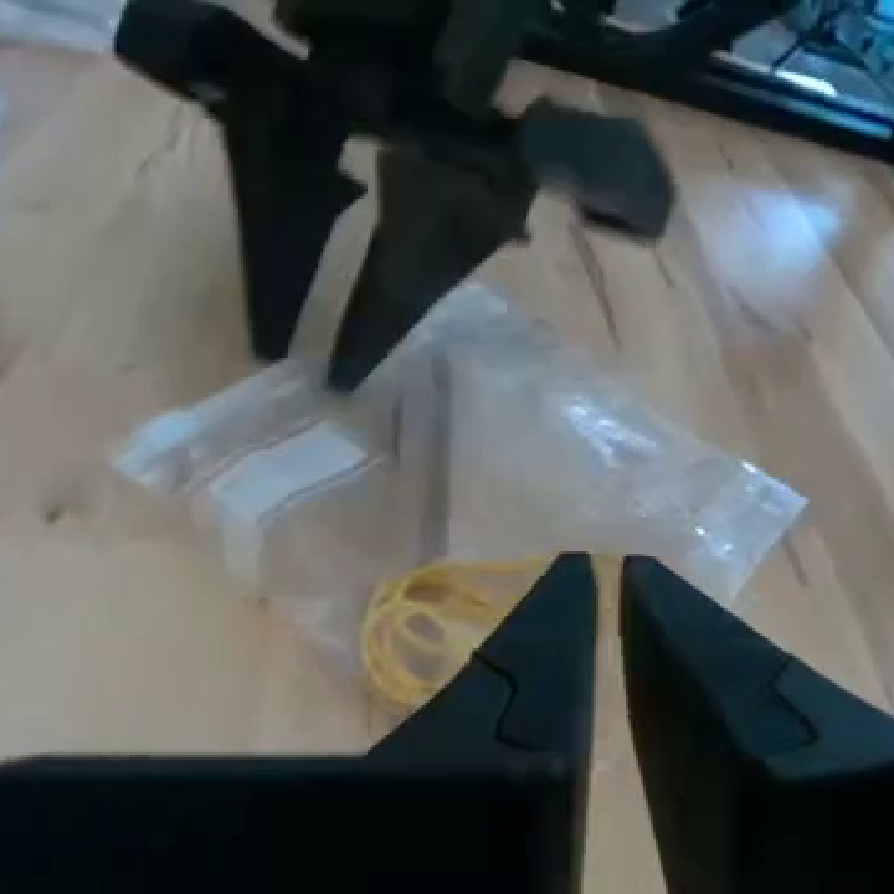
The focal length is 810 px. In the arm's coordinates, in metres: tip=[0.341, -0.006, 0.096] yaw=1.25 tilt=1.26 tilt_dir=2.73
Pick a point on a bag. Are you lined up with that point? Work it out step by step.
Bag: pixel (391, 500)
Where the gripper would land if lowered straight down: (461, 888)
Error right in the picture ≈ -0.029 m
Error up in the picture ≈ 0.104 m
Picture right, in the arm's axes = (cos(yaw), sin(yaw)) = (cos(1.25), sin(1.25)) = (0.315, 0.949)
Picture up, in the arm's axes = (-sin(yaw), cos(yaw)) = (-0.949, 0.315)
Move = error right * picture right + error up * picture up = -0.029 * (0.315, 0.949) + 0.104 * (-0.949, 0.315) = (-0.108, 0.005) m
Target = tip + move = (0.341, -0.006) + (-0.108, 0.005) = (0.233, -0.001) m
Length of the move = sqrt((-0.108)^2 + 0.005^2) = 0.108 m
Lined up (within 0.02 m)? 0.108 >= 0.02, so no
